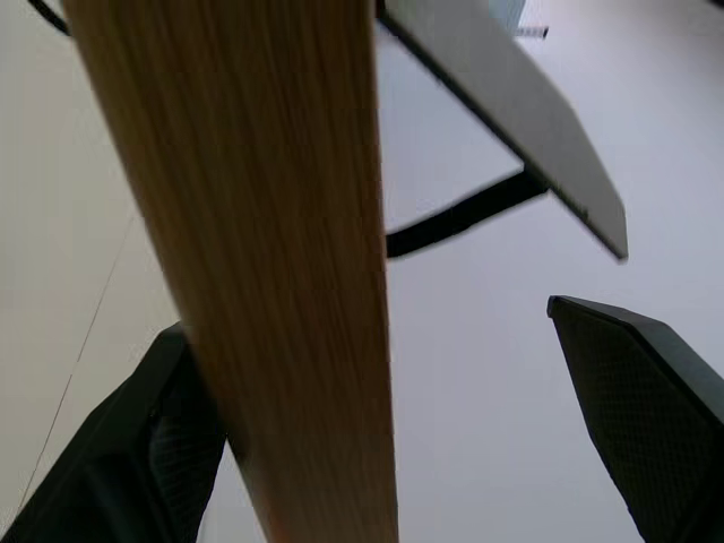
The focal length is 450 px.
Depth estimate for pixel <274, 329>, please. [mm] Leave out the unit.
61

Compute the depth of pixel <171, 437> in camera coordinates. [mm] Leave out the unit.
64

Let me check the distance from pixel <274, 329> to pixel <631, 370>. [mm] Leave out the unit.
60

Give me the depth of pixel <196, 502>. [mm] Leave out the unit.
73

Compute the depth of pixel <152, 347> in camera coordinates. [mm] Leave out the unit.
74

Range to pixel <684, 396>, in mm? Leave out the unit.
63

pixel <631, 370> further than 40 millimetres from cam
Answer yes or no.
Yes.

